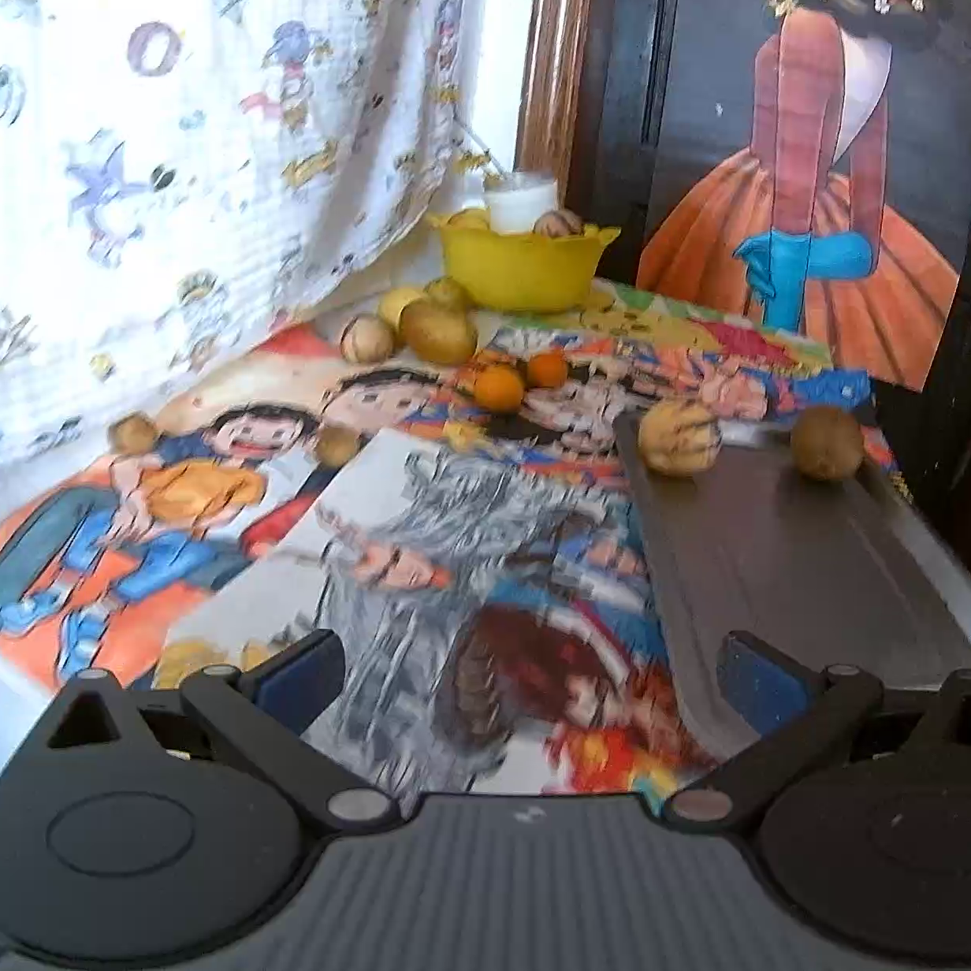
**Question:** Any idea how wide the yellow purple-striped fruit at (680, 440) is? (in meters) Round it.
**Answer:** 0.05 meters

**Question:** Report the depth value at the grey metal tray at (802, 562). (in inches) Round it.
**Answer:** 12 inches

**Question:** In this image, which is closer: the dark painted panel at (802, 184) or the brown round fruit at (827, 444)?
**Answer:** the brown round fruit

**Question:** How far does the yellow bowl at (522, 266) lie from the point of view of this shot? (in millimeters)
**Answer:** 561 millimeters

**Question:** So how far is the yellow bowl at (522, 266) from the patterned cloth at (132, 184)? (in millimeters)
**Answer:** 403 millimeters

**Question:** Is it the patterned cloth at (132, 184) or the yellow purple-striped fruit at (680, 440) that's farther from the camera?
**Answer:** the yellow purple-striped fruit

